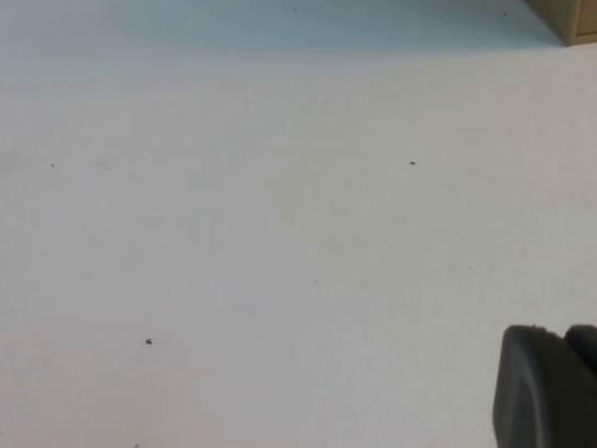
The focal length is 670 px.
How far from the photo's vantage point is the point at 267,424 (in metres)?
0.220

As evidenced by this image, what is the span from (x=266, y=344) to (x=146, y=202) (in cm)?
10.1

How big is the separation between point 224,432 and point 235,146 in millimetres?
160

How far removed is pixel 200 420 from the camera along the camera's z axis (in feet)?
0.730

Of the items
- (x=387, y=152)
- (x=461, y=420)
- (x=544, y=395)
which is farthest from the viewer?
(x=387, y=152)

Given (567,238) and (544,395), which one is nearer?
(544,395)

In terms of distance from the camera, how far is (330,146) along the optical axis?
332mm

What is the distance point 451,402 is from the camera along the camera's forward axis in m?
0.221

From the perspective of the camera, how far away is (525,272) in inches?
10.29

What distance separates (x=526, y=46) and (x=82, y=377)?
1.000ft

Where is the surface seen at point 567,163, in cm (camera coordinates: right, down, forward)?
(12.2, -2.7, 30.9)

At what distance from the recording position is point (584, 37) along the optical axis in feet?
1.267

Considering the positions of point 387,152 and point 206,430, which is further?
point 387,152

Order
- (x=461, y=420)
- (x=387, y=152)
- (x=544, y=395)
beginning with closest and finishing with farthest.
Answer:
(x=544, y=395) < (x=461, y=420) < (x=387, y=152)

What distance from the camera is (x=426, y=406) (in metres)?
0.221

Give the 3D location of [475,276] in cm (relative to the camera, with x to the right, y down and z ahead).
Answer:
(6.8, 2.0, 26.1)

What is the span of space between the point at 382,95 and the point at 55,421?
0.761ft

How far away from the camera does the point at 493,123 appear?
1.107 feet

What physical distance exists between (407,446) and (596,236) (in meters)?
0.124

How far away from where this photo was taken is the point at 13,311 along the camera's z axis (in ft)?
0.864

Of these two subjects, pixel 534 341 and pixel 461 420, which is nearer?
pixel 534 341

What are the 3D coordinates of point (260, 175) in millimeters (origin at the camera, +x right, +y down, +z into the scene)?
(-18, -23, 318)

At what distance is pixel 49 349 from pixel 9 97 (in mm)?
196
